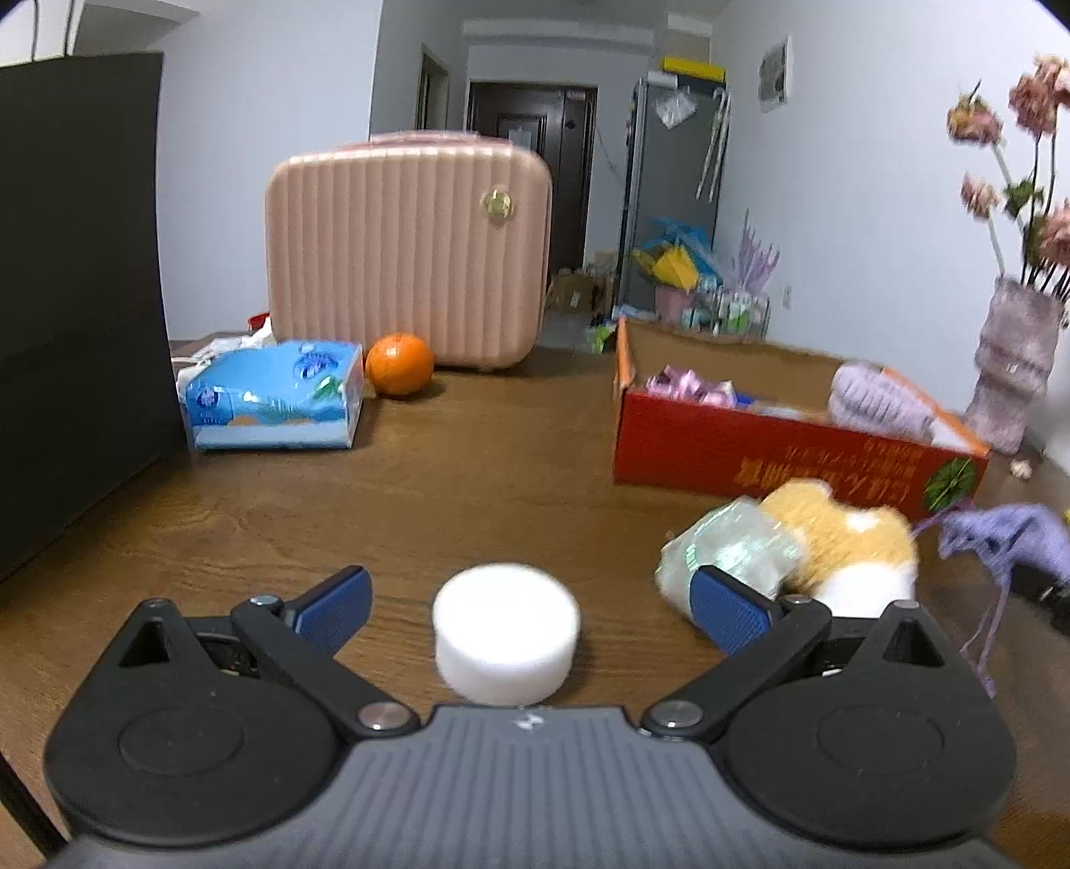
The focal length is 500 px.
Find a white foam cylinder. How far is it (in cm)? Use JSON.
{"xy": [507, 623], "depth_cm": 18.9}
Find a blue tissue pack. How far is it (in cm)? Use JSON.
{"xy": [291, 394], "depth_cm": 33.9}
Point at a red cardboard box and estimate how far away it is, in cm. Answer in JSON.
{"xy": [677, 444], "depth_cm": 32.8}
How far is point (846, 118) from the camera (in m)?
1.15
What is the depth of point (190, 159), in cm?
220.9
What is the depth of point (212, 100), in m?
2.03
